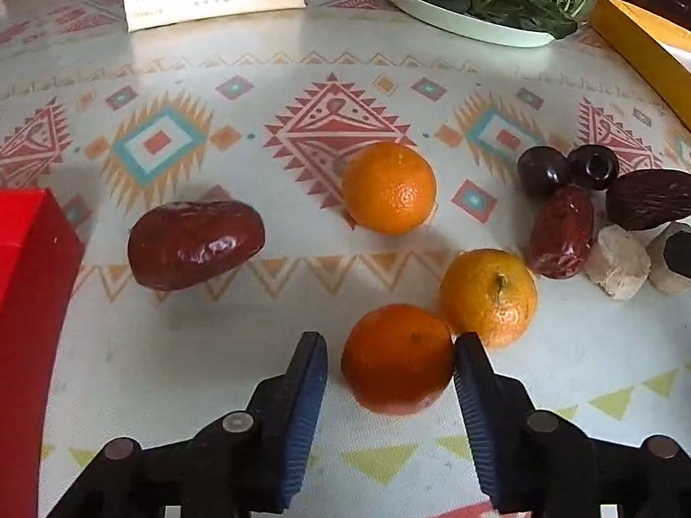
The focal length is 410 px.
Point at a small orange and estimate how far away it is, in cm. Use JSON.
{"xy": [397, 359], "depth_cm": 10.4}
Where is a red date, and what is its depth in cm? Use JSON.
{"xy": [196, 244], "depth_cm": 11.9}
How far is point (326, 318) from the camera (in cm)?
13.8
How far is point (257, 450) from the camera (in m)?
0.070
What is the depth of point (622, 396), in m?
0.135
